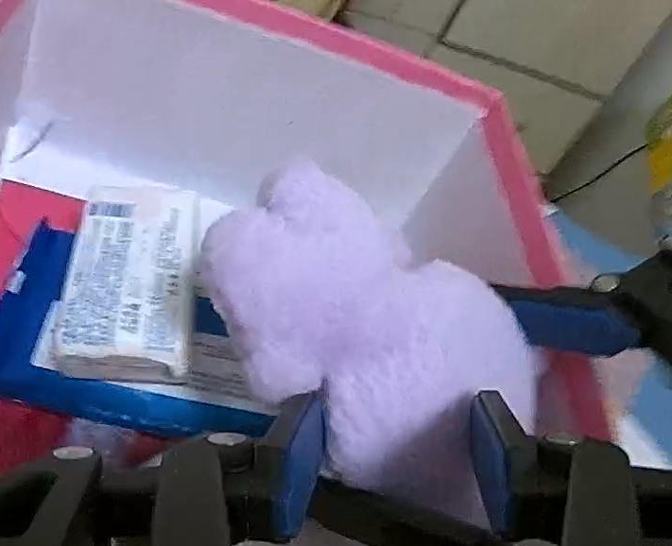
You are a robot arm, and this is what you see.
What's the camera depth reading for the open pink box at pixel 230,61? Round it. Tell me briefly.

Looks like 28 cm.

If I'm looking through this camera, how far away is the blue folder at pixel 116,395? Round it. Tell me briefly.

It's about 21 cm away.

Q: distance between the open pink box at pixel 230,61 and the blue folder at pixel 116,395? Round it. Tell me briefly.

Looks like 15 cm.

what is distance between point 588,10 and the lilac plush toy at pixel 374,312
Round it. Tell me briefly.

roughly 99 cm

I need to know: is the lilac plush toy at pixel 374,312 nearer the camera than the white packet at pixel 129,283 is?

Yep.

